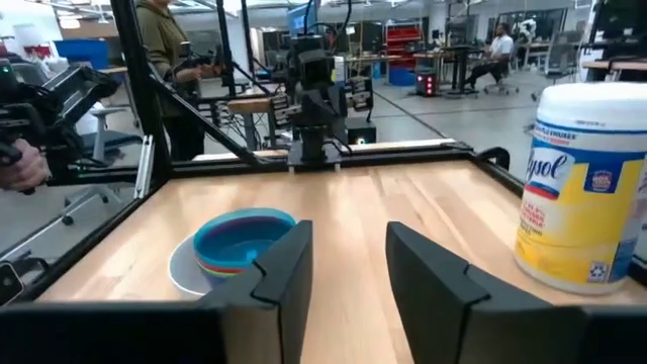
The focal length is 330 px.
Relative to the camera, pixel x=602, y=190 sits at a depth of 30.4 centimetres.
Pixel x=503, y=257 lies at roughly 42.1 centimetres from the camera.
Looking through the camera, pixel x=308, y=39 is about 59.5 centimetres away.
In the real scene, pixel x=183, y=192 and pixel x=76, y=269 are separated by 26.1 centimetres, point to point.
From the viewpoint of this photo, pixel x=427, y=267 is 7.4 centimetres away.
Between pixel x=76, y=269 and pixel x=75, y=208, the nearer to the camera turns out to be pixel x=76, y=269.
